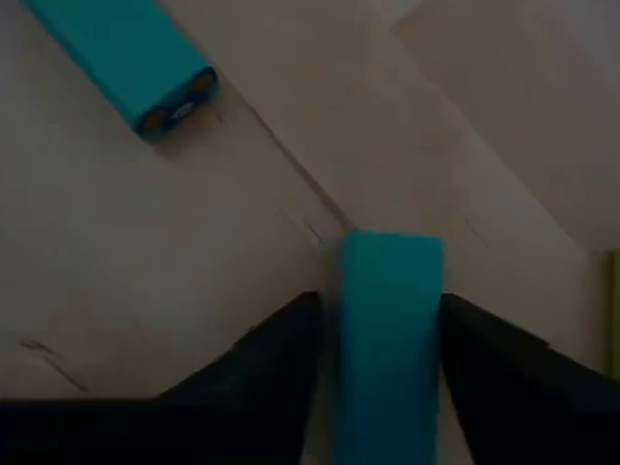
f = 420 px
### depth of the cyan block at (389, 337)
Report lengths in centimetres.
9.2 cm

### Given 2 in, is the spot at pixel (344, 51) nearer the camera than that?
no

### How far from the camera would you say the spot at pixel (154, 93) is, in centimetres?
9.6 cm

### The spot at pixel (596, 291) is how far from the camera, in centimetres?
10.9 cm

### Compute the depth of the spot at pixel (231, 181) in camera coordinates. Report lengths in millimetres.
108 mm

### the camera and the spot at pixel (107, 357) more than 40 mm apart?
yes

